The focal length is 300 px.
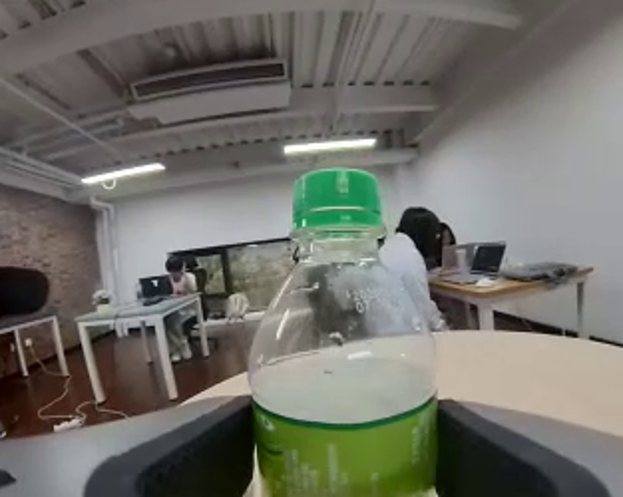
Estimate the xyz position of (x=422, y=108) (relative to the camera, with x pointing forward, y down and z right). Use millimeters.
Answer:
(3488, -1814, 1404)

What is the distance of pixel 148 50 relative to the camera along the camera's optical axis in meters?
2.316

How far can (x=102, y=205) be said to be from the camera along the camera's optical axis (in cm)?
479.2

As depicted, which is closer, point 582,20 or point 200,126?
point 582,20

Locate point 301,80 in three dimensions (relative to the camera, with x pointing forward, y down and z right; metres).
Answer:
(3.202, -1.930, -0.141)

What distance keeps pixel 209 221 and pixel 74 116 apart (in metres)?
2.673

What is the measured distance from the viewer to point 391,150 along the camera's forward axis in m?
4.708

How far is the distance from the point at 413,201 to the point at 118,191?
5.025 m

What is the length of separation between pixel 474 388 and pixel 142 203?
573.5cm

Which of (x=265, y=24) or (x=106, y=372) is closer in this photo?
(x=265, y=24)

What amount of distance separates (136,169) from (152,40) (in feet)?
6.153

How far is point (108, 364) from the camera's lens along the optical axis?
3.348 meters

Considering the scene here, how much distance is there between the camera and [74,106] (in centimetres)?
278.3

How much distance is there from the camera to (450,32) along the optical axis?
2.415 meters

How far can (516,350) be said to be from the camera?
614 millimetres

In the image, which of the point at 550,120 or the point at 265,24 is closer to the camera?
the point at 550,120

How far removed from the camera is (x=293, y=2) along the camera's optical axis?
5.563 ft
